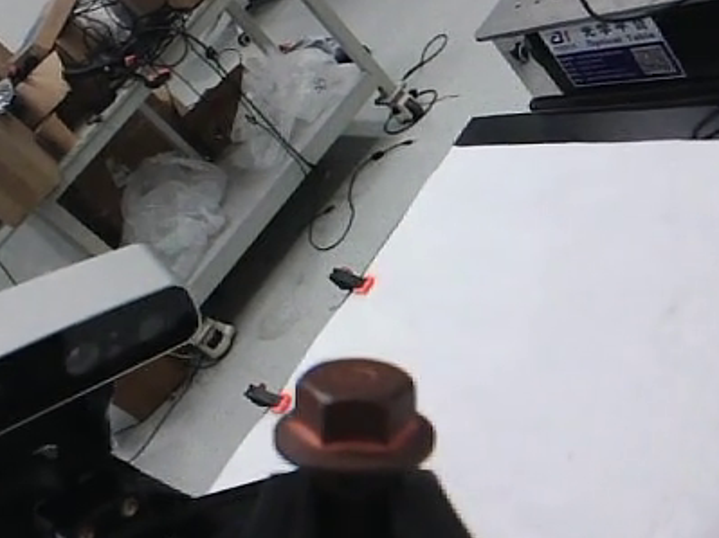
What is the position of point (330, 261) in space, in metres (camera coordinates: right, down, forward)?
(-0.085, -0.021, 2.594)

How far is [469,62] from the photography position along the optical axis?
2.920 m

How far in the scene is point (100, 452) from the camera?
215 mm

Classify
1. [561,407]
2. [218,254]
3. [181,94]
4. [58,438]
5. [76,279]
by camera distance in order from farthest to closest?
1. [181,94]
2. [218,254]
3. [561,407]
4. [58,438]
5. [76,279]

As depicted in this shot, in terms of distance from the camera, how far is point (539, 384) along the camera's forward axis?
574 millimetres

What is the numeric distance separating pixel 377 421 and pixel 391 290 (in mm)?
666

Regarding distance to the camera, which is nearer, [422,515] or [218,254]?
[422,515]

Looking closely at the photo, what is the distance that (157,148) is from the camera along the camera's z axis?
10.301ft

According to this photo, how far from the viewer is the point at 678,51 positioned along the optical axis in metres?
0.740

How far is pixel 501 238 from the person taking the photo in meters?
0.711

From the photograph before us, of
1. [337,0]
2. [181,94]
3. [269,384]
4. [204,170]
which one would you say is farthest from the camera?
[337,0]

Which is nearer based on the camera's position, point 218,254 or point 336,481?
point 336,481

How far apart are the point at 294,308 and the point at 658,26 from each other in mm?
1871

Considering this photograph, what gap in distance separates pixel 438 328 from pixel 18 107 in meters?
2.091

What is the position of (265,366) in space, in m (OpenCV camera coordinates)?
(-0.257, 0.267, 2.405)

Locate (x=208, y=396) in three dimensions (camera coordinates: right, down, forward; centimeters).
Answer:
(-42.8, 36.2, 248.1)

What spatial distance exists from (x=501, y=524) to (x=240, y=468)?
0.273 meters

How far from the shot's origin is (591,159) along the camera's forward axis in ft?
2.320

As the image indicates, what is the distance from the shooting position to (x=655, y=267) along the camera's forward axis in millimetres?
577

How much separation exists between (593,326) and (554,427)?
0.077 metres

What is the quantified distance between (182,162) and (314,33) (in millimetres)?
828

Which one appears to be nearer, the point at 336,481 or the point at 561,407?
the point at 336,481

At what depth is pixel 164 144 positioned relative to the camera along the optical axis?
3.139m
